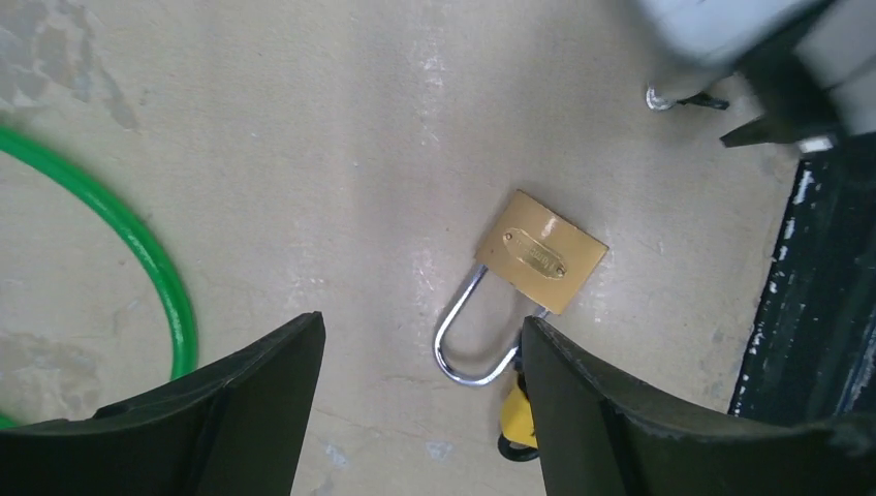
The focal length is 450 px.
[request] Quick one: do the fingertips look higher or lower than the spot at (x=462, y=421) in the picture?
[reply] higher
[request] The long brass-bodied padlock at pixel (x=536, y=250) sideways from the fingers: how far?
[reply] 5.7 cm to the right
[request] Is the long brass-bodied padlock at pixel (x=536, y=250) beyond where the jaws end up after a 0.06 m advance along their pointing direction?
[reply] yep
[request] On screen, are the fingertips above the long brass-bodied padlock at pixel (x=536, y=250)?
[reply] nope
